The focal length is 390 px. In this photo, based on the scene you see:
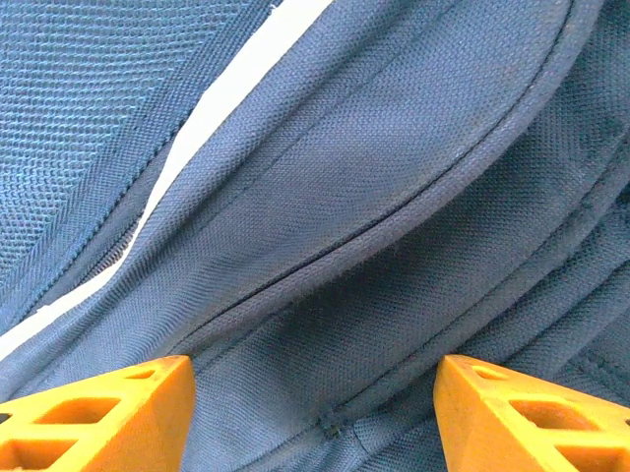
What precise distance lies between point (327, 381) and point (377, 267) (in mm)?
32

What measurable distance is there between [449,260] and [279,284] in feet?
0.134

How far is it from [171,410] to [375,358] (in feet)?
0.157

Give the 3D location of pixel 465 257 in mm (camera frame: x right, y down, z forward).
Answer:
(35, 5, 90)

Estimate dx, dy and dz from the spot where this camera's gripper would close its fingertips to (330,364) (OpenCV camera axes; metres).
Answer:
(0.002, -0.003, 0.004)

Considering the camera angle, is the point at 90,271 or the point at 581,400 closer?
the point at 581,400

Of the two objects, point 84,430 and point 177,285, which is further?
point 177,285

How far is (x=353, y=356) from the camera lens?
9.6 centimetres

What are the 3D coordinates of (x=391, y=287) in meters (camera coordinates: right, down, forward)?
(0.018, 0.013, 0.096)

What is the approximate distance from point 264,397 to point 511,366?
0.209 feet

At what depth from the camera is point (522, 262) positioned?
0.088 metres

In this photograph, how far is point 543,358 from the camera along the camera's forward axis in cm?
9.3

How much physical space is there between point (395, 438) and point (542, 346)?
1.75 inches

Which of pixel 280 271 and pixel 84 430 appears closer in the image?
pixel 84 430

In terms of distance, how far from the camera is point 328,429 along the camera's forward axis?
0.101m

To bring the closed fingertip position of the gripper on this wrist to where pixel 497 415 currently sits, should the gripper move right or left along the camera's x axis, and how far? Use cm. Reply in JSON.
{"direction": "right", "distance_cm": 3.0}

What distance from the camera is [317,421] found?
101mm

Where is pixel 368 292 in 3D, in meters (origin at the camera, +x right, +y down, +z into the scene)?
(0.013, 0.015, 0.098)

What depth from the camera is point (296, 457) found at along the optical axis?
0.337 feet

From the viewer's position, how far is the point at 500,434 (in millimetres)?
63

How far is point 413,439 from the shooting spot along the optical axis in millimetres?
103

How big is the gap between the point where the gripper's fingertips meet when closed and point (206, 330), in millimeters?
31

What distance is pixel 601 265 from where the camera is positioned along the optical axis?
0.090 metres

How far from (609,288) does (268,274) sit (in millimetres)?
82
